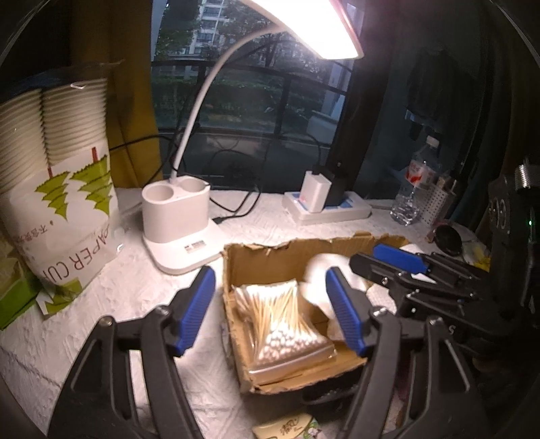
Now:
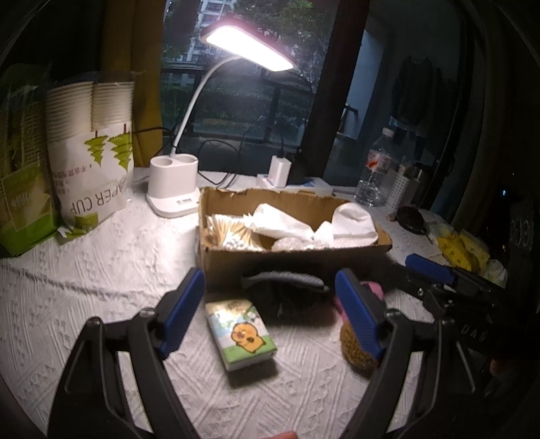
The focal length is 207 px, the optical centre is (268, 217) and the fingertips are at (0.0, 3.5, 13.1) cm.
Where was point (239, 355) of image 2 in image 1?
out of view
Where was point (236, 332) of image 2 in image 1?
out of view
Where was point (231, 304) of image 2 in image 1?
[287, 425]
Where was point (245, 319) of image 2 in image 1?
[306, 438]
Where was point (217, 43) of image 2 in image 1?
out of view
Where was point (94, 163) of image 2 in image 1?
[56, 217]
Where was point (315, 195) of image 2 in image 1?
[371, 237]
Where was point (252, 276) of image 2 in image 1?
[316, 399]
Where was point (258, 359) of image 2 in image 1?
out of view
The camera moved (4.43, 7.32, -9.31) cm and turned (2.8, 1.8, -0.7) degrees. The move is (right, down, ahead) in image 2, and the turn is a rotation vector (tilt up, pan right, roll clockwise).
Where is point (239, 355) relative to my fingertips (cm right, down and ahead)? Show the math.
In image 1: out of view, so can't triangulate
Estimated depth ≈ 13.7 cm
Right of the camera ≈ -2.3 cm
Down from the camera ≈ 10.9 cm
Offset = (right, down, depth) - fingertips = (-2.3, 10.9, 13.7) - (0.0, 3.5, 13.1) = (-2.3, 7.4, 0.6) cm
Between the fingers? no
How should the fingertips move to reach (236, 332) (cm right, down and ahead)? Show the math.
In image 1: out of view, so can't triangulate
Estimated depth ≈ 15.3 cm
Right of the camera ≈ -2.7 cm
Down from the camera ≈ 9.6 cm
Offset = (right, down, depth) - fingertips = (-2.7, 9.6, 15.3) - (0.0, 3.5, 13.1) = (-2.7, 6.1, 2.2) cm
Between the fingers? no
